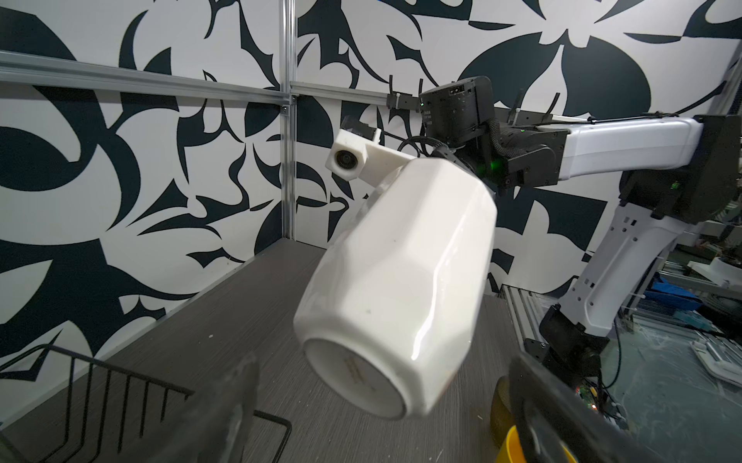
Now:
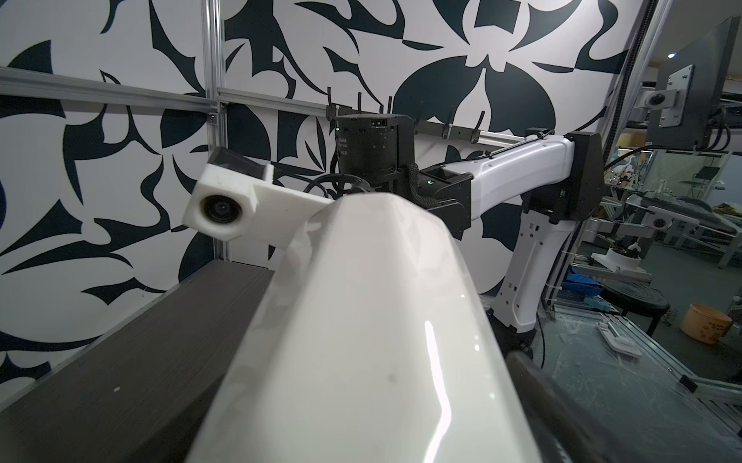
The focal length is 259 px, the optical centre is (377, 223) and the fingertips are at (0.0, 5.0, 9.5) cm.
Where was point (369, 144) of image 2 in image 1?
[450, 110]
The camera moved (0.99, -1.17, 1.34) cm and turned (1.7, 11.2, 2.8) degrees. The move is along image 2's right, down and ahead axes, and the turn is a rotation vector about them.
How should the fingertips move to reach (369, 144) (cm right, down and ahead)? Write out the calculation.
Match in image 1: (450, 110)
Lens distortion: small, but non-square pixels can throw off triangulation
Estimated depth ≈ 21.0 cm
Right of the camera ≈ -0.7 cm
Down from the camera ≈ -6.0 cm
Offset = (right, down, depth) - fingertips = (-0.7, -6.0, 21.0) - (0.0, 5.0, 9.5) = (-0.7, -11.0, 11.5) cm
If I closed now, would that point be between the fingertips? no
